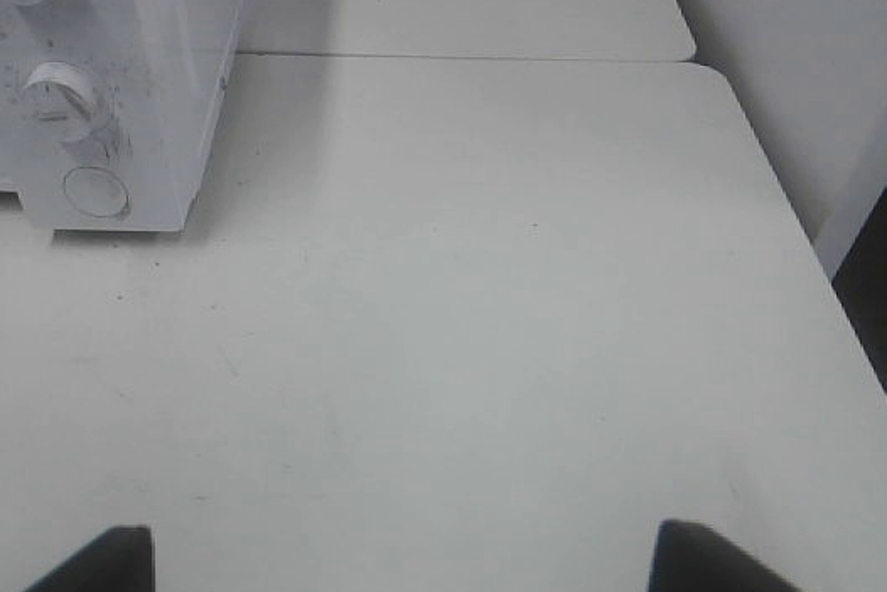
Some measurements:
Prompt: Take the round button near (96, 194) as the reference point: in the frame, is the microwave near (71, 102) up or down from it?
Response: Up.

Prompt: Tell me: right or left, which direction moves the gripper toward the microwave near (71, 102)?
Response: Left.

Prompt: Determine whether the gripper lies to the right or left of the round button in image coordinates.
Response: Right.

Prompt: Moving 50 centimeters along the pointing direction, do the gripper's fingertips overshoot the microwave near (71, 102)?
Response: Yep.

